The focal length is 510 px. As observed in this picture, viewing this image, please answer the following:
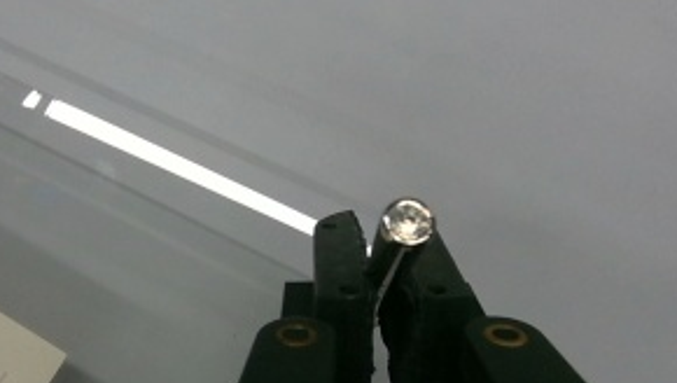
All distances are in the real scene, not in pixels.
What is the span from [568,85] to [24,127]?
0.186m

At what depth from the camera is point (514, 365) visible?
64mm

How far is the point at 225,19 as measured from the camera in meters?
0.189

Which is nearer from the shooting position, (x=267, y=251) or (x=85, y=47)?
(x=267, y=251)

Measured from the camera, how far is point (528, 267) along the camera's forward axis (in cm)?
15.2

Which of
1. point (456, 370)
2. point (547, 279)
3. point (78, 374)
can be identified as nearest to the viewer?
point (456, 370)

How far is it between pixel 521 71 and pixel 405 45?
0.043 meters

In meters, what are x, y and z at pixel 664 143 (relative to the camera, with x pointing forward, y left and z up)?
(0.175, -0.111, 0.016)

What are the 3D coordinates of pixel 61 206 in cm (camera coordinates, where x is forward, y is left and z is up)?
(15.1, 8.4, -0.5)

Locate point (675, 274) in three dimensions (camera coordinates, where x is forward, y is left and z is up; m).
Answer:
(0.154, -0.102, -0.025)

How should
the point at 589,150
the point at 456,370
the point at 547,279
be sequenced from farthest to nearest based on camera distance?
the point at 589,150 → the point at 547,279 → the point at 456,370

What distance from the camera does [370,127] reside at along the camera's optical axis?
0.171m

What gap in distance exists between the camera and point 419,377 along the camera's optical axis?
76mm

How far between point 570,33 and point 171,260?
164mm

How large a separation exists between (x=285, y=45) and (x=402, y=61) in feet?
0.138

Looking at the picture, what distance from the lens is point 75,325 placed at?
135 mm

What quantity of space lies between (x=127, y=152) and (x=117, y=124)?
0.038ft

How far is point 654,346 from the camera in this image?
14.3 cm

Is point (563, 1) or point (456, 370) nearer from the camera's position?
point (456, 370)

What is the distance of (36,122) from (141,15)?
0.180 ft

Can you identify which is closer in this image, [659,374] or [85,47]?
[659,374]

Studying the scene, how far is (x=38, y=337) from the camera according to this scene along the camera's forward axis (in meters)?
0.130

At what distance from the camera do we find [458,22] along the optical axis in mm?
194
